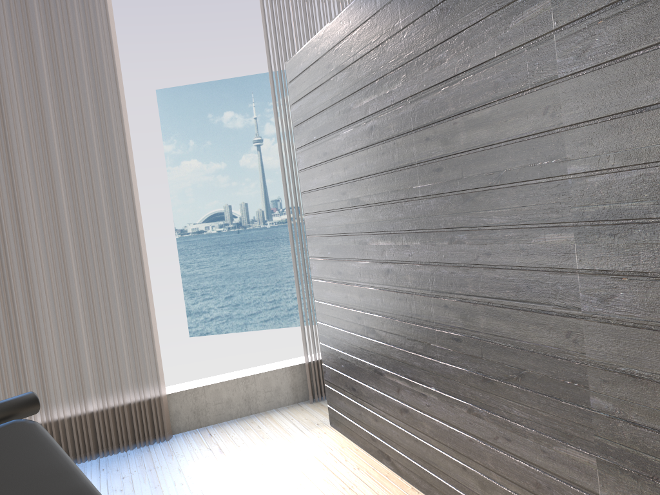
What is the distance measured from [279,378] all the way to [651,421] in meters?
2.74

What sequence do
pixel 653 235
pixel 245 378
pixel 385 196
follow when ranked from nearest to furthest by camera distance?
pixel 653 235 → pixel 385 196 → pixel 245 378

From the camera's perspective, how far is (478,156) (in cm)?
183

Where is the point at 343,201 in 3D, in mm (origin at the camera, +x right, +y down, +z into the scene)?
(65, -227, 2814)

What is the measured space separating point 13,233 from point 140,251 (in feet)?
2.22

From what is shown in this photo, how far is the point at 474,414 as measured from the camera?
2044mm

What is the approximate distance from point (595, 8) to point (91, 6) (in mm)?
2918

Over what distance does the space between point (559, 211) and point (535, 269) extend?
8.1 inches

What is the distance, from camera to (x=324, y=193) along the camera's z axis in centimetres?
301

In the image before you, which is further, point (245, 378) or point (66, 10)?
point (245, 378)

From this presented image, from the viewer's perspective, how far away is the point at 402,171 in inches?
89.3

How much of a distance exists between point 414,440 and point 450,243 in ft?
3.15

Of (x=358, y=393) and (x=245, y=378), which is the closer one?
(x=358, y=393)

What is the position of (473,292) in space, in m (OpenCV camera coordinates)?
(0.49, 0.15, 1.95)

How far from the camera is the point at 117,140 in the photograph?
338 cm

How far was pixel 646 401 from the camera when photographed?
4.54 feet

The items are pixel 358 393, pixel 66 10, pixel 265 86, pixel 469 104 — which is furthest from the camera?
pixel 265 86

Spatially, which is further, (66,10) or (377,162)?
(66,10)

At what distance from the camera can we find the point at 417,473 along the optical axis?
2485mm

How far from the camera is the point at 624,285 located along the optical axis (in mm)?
1395

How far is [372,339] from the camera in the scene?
2.73m

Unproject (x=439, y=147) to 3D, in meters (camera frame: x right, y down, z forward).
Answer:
(0.39, -0.35, 2.02)

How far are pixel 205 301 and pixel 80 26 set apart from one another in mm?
31468
